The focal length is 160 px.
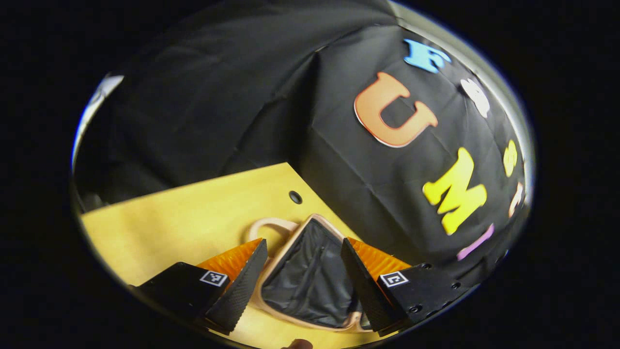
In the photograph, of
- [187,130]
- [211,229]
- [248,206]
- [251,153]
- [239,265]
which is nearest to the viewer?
[239,265]

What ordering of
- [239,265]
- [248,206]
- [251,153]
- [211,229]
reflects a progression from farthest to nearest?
[251,153]
[248,206]
[211,229]
[239,265]

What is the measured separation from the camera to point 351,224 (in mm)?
583

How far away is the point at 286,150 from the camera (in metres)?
0.603

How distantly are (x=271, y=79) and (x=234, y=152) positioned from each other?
1.238 ft

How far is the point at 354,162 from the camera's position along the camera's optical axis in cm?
52.8

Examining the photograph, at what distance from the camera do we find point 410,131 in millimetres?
451

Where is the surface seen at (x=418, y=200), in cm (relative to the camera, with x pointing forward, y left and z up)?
(48.0, -42.4, -10.8)

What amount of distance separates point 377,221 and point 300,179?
36.2cm

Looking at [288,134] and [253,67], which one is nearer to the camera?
[253,67]

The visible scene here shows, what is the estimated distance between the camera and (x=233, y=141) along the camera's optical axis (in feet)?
1.872

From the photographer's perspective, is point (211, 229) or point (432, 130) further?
point (432, 130)

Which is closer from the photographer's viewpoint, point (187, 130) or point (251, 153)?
point (187, 130)

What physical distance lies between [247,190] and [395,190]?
49.5cm

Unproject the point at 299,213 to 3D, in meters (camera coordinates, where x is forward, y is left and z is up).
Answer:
(0.420, 0.028, -0.117)

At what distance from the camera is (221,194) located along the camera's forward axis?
10.18 inches

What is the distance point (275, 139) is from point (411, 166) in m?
0.543

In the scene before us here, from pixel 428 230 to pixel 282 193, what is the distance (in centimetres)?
63.4

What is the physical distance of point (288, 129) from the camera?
57.0 cm

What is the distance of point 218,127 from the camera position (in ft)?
1.611

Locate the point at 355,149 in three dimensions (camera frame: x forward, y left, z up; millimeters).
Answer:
(518, -164, 110)

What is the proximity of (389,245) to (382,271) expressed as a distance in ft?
2.087

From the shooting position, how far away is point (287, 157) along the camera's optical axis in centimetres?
61.4
